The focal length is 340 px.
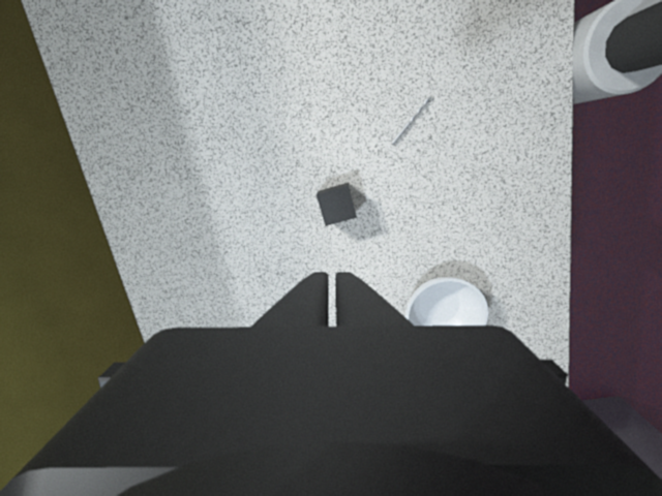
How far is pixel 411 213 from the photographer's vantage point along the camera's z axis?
41.1cm

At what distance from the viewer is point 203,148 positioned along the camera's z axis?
0.396 meters

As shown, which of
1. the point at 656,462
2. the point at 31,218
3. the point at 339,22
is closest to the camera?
the point at 339,22

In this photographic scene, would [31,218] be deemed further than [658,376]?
No

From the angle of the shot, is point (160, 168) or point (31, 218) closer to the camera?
point (160, 168)

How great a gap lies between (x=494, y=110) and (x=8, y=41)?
647mm

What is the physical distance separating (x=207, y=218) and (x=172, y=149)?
87 millimetres

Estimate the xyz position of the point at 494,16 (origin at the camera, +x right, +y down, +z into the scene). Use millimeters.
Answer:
(168, -238, 353)

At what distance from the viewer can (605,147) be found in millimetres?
1077

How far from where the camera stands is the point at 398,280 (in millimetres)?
434

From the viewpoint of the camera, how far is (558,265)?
424mm

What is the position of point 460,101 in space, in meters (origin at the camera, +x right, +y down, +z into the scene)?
(0.142, -0.160, 0.376)

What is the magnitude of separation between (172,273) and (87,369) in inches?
9.34

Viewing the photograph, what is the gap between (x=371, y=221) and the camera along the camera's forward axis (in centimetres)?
41.5

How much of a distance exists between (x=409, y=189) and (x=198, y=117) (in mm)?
254

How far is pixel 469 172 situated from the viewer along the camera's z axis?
1.298 ft

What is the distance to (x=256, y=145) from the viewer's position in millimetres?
394
